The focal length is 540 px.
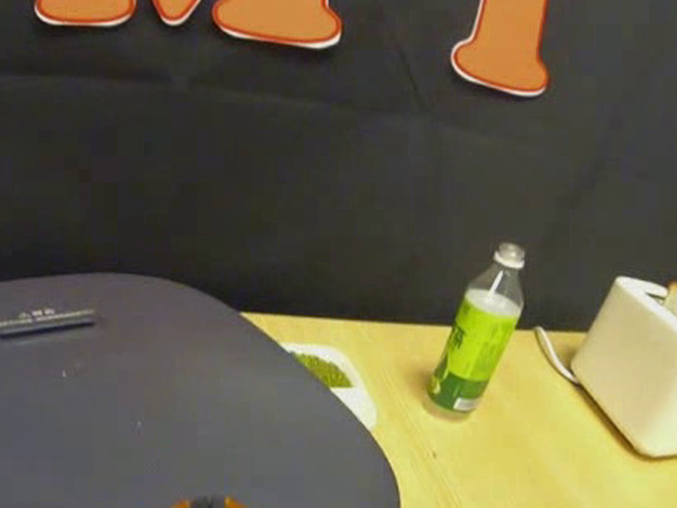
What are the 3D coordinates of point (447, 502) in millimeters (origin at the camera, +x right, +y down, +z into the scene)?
(106, 236, 408)

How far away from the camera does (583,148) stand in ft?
2.421

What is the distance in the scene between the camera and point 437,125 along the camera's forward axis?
2.198ft

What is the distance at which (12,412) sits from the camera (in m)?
0.165

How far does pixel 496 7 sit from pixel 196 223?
0.521m

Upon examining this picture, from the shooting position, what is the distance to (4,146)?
55.0cm

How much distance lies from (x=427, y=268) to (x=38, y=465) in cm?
65.4

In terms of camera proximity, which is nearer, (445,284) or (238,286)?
(238,286)

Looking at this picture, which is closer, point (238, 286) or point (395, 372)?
point (395, 372)

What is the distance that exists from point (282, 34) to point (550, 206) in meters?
0.472

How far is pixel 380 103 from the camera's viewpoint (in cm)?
64.1

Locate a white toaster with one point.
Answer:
(661, 361)

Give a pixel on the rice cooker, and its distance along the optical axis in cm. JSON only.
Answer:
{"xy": [65, 425], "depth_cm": 16.8}

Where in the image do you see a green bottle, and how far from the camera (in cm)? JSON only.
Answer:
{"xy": [475, 352], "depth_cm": 50.4}

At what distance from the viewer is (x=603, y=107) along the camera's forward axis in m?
0.717

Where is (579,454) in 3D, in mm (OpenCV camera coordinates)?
(280, 235, 506)

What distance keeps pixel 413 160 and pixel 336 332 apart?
0.895ft

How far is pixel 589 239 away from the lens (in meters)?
0.808

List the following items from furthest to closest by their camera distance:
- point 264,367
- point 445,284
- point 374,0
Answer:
point 445,284
point 374,0
point 264,367

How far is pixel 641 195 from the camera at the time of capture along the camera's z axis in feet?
2.615
